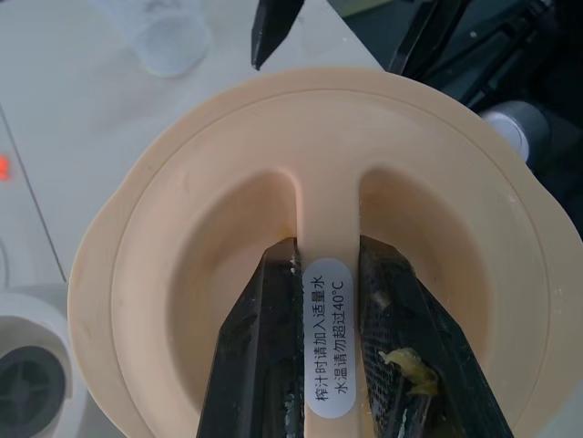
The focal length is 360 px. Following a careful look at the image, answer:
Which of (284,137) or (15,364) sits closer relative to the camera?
(284,137)

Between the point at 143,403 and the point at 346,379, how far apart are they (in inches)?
2.16

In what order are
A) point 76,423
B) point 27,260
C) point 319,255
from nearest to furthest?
point 319,255, point 76,423, point 27,260

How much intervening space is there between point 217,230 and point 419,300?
56 millimetres

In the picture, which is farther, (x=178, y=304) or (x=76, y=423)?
(x=76, y=423)

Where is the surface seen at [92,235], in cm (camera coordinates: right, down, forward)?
(-5.4, 0.4, 9.8)

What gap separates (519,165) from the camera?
0.095 meters

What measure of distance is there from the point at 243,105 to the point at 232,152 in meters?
0.015

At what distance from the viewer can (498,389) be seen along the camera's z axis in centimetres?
8.9

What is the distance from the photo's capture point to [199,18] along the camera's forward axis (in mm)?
415

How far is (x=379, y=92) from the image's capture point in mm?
98

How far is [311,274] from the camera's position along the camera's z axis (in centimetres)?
8.7

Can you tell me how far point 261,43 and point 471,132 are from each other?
0.141 metres

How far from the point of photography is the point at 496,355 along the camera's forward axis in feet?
0.292

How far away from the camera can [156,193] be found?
0.093 meters

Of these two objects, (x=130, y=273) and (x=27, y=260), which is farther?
(x=27, y=260)

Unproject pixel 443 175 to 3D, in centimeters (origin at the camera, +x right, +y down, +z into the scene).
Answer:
(4.1, -1.2, 9.5)

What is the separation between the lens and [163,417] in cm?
9.4

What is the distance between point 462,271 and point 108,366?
0.321 feet

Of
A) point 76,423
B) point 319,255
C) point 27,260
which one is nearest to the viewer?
point 319,255

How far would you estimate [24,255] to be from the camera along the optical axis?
349 mm

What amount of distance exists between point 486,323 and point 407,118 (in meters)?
0.057

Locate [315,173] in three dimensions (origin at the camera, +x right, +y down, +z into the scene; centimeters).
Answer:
(0.7, -1.2, 9.4)
